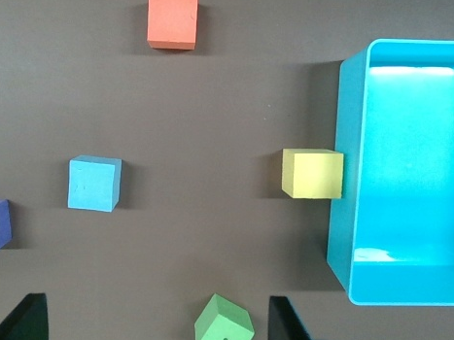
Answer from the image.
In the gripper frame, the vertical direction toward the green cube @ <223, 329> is down.
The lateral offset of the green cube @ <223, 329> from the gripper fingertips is 6.5 cm to the right.
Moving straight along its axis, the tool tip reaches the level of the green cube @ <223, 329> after 33.0 cm.
